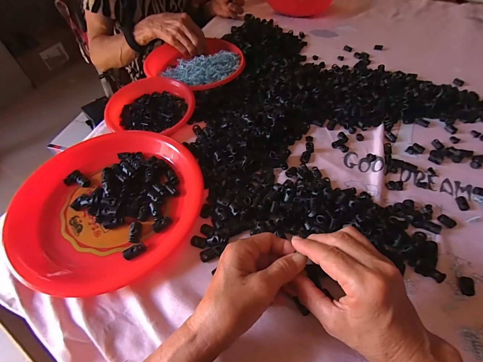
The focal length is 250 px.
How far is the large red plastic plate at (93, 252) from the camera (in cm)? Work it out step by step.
Opposite edges: (6, 211), (200, 210)
True size: about 28.2 cm
Apparent size = sqrt((200 - 6)^2 + (211 - 210)^2) = 194 px
Distance from the camera = focal length * true size / apparent size = 250 * 28.2 / 194 = 36.3 cm
